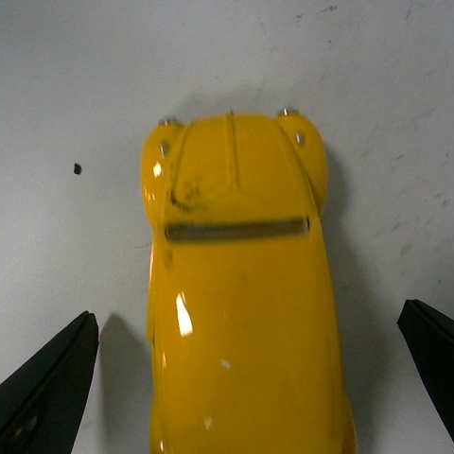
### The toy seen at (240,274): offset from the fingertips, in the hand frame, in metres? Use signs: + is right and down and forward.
(0.000, -0.020, -0.009)

